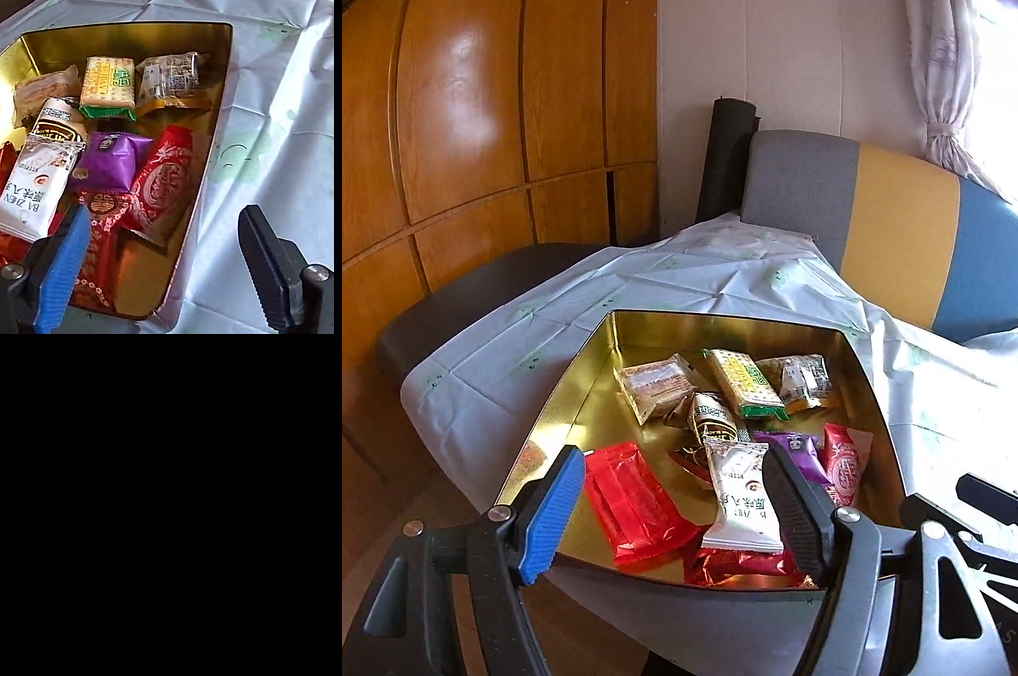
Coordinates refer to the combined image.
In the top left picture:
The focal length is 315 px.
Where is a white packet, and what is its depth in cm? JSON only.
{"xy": [36, 185], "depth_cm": 19.9}
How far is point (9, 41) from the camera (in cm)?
49.1
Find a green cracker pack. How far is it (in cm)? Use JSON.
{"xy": [110, 88], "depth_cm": 28.4}
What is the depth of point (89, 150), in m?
0.225
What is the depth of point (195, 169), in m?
0.215
